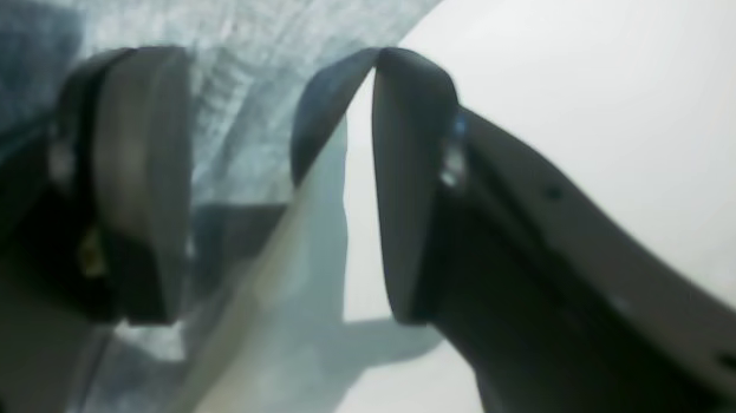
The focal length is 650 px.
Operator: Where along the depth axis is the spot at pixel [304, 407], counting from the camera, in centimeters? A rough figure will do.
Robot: About 16 centimeters.
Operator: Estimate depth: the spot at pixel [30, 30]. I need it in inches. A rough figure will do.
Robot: About 4 inches from the camera.
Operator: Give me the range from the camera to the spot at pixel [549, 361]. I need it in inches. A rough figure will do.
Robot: The depth is 3 inches.
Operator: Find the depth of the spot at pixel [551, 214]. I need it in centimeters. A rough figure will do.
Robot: I'd say 7 centimeters.
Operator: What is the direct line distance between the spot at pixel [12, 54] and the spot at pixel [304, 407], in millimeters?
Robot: My estimate is 105 millimeters.
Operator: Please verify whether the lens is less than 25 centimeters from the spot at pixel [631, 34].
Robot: yes
